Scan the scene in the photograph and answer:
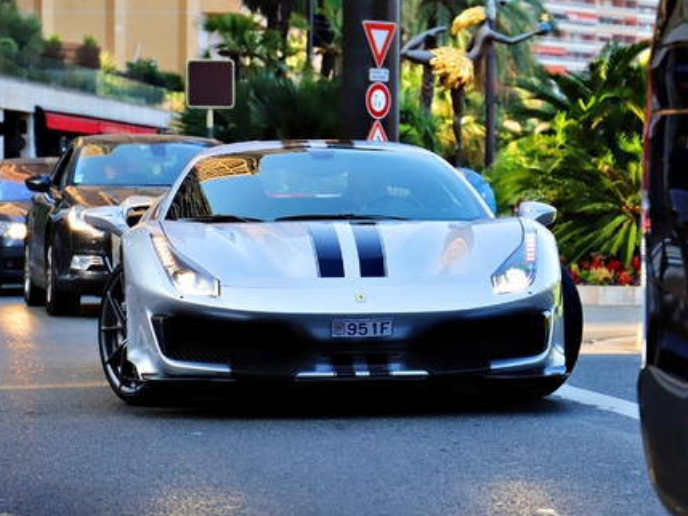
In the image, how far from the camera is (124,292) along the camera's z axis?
31.4ft

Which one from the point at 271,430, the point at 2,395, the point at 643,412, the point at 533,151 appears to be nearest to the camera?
the point at 643,412

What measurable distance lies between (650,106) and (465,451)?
11.8 ft

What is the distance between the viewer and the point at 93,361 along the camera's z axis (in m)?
12.4

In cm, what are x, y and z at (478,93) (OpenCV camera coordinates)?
(514, -627, 7365)

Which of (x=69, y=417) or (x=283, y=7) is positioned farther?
(x=283, y=7)

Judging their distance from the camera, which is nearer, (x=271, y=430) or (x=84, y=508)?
(x=84, y=508)

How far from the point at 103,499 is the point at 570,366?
3.35 m

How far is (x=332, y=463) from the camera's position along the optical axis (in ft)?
24.6

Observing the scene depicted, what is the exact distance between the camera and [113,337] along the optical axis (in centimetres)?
989

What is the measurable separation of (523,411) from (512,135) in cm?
1363

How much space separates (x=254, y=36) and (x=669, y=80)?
62945 mm

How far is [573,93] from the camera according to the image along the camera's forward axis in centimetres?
2164

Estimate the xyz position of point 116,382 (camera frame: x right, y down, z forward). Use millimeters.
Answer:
(-1140, 622, 9673)

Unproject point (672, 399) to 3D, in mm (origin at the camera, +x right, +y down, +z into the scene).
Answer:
(688, 297, 4057)

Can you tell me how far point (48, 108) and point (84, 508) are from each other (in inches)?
2488

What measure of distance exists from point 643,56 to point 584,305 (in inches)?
202

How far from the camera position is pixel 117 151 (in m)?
18.4

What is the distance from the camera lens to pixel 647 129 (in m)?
4.44

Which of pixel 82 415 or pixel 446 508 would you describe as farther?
pixel 82 415

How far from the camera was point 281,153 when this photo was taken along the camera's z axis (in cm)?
1052

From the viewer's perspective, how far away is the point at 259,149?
10705mm

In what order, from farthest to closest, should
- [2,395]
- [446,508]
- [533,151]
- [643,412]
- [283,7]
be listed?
1. [283,7]
2. [533,151]
3. [2,395]
4. [446,508]
5. [643,412]
